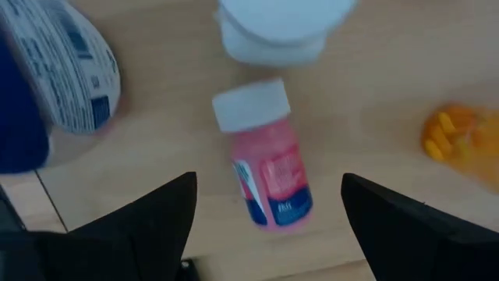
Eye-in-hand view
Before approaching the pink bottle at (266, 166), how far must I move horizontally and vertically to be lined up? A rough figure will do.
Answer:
3mm left, 1mm up
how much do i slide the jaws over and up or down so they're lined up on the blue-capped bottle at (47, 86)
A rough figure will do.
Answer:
79mm left, 45mm up
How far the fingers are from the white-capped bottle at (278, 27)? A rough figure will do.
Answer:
67mm
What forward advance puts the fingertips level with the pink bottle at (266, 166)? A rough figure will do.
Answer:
18mm
